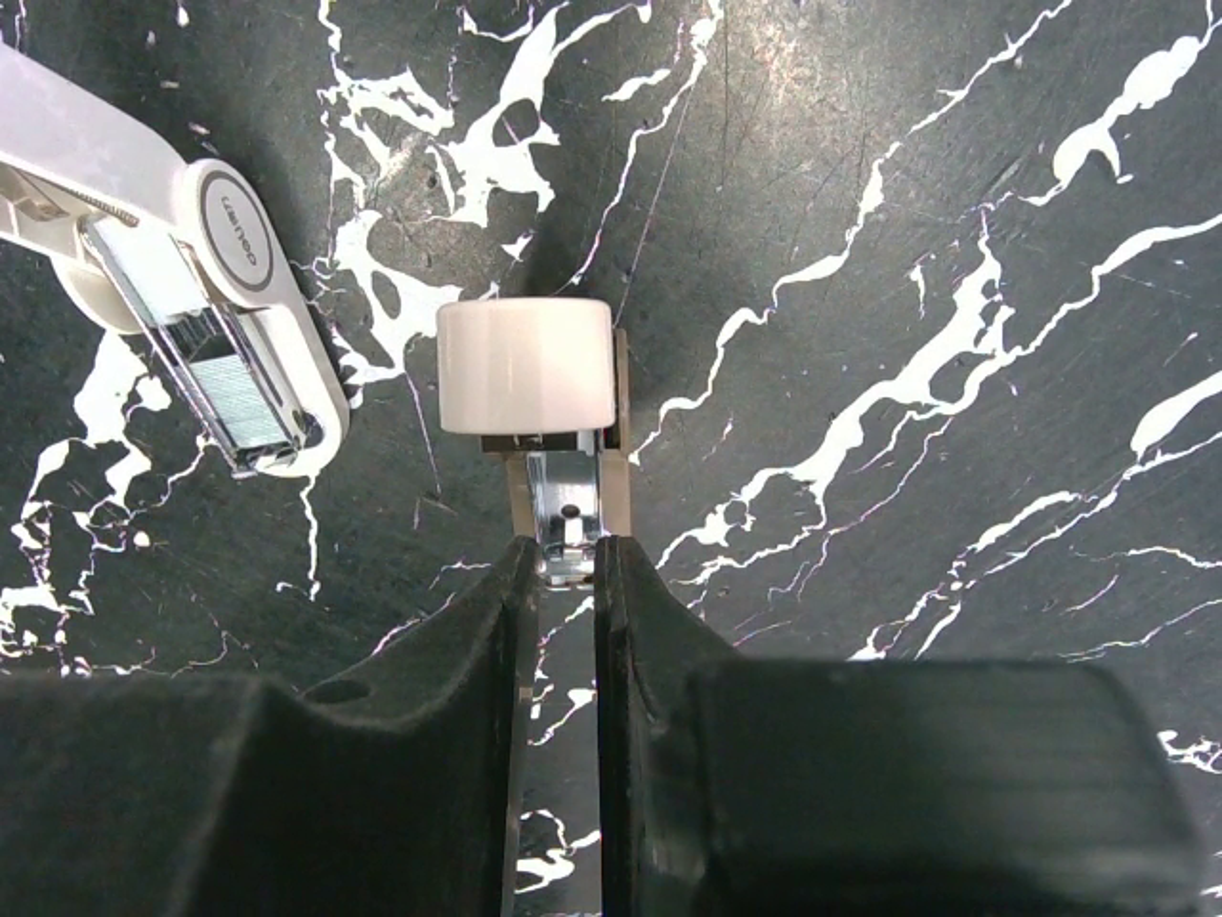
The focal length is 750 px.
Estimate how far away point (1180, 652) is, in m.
0.213
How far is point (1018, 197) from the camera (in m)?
0.145
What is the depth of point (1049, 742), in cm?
3.3
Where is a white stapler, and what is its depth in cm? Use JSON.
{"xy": [163, 247], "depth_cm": 12.7}
